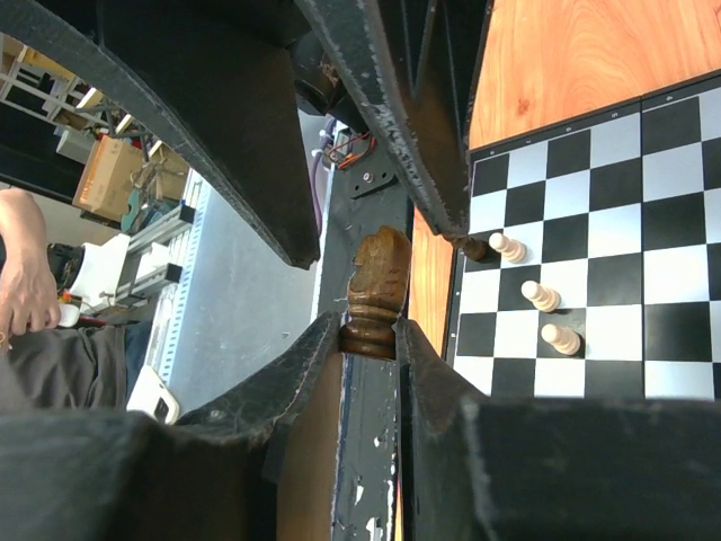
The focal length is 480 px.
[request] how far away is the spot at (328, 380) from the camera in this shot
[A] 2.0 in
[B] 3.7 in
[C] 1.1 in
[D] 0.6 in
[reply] B
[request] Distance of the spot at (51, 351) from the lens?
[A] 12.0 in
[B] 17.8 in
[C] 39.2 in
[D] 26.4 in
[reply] C
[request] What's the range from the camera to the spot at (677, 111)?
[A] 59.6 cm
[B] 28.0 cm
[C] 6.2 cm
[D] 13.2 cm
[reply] B
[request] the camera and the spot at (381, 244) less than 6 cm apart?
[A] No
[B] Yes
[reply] A
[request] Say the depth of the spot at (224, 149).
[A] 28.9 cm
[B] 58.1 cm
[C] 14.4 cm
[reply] C
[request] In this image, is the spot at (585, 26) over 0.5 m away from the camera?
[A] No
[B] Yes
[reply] A
